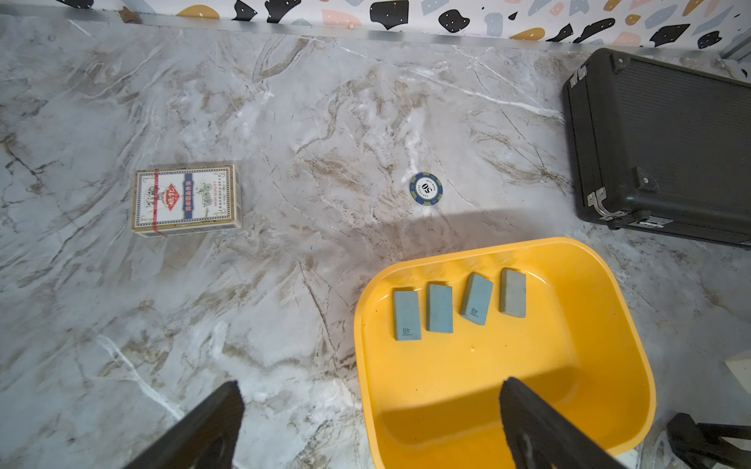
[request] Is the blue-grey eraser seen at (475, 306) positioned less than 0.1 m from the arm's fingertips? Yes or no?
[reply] no
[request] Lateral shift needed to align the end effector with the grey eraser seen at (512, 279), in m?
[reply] Something like 0.151 m right.
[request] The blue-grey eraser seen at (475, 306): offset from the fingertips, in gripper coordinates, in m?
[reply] It's 0.106 m right, 0.085 m down and 0.148 m forward.
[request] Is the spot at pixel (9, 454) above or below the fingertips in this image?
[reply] In the image, the spot at pixel (9, 454) is below the fingertips.
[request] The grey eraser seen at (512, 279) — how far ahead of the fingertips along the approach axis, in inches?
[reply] Around 6.8 in to go.
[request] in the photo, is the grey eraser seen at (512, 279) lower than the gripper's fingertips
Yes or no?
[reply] No.
